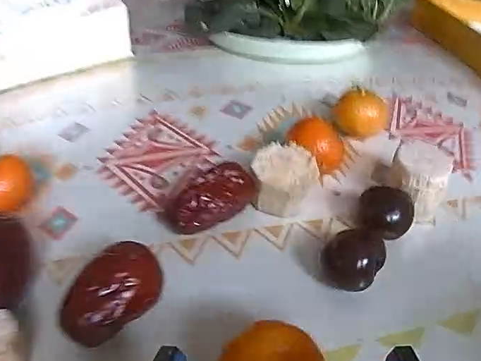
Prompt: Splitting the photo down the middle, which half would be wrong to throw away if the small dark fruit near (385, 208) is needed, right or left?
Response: right

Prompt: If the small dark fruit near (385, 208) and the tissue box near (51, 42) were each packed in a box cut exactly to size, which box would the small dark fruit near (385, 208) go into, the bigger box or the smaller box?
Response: the smaller box

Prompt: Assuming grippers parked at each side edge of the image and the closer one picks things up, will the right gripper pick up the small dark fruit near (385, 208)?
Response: yes

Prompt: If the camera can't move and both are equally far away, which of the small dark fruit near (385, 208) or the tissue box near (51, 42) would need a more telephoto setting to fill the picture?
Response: the small dark fruit

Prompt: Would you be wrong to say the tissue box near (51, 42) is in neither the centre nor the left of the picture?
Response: yes

